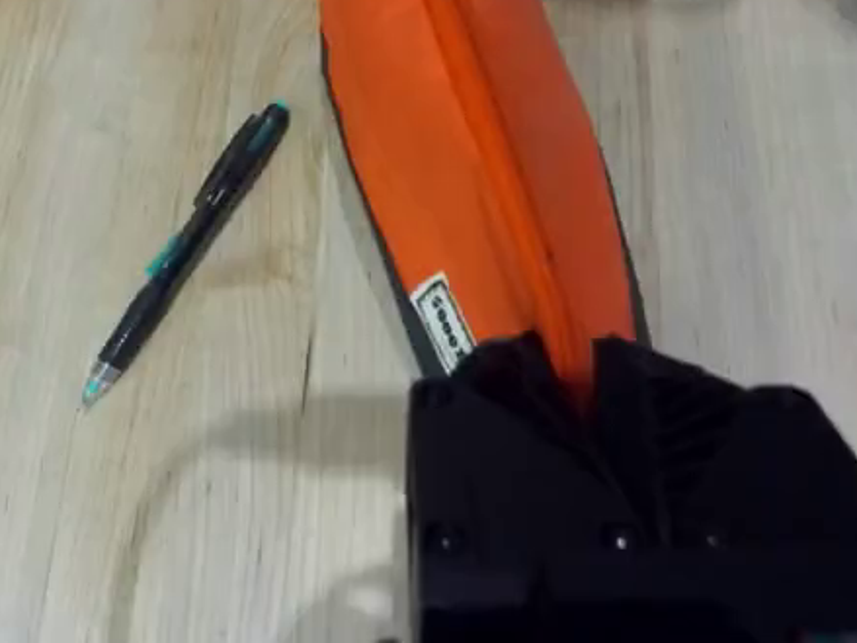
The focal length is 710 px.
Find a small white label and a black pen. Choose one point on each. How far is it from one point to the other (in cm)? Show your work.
Small white label: at (448, 329), depth ≈ 21.8 cm
Black pen: at (239, 165), depth ≈ 29.9 cm
Difference in the image plane ≈ 10.5 cm
Depth difference = 29.9 - 21.8 = 8.1 cm
Straight-line distance = sqrt(difference in the image plane^2 + depth difference^2) = sqrt(10.5^2 + 8.1^2) = 13.3 cm
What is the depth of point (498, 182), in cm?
20.0
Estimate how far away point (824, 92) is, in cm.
29.1
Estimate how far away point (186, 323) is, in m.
0.29
